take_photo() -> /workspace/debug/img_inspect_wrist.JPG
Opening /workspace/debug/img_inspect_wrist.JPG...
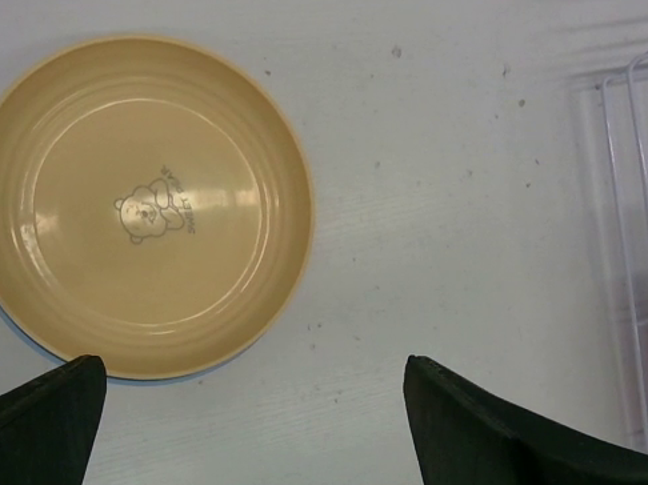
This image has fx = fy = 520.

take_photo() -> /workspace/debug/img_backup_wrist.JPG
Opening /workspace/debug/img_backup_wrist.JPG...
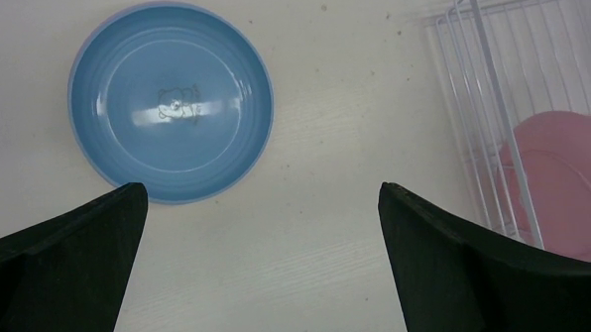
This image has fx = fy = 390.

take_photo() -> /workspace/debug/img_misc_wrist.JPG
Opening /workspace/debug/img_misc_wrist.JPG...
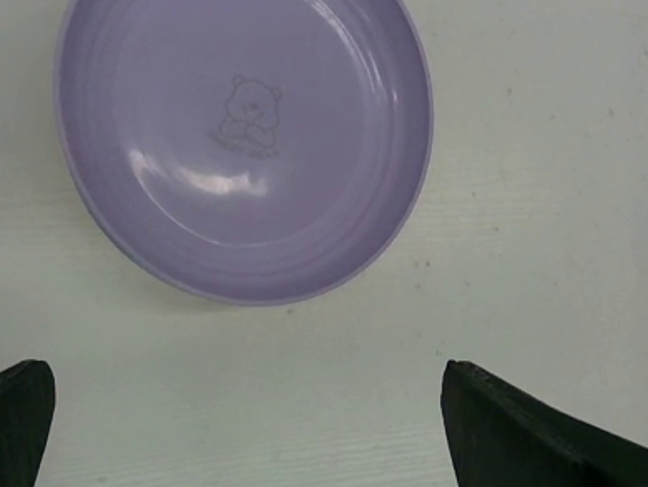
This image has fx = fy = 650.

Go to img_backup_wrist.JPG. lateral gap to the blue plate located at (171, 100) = Left 10.8 centimetres
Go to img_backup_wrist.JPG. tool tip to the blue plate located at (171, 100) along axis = 22.4 centimetres
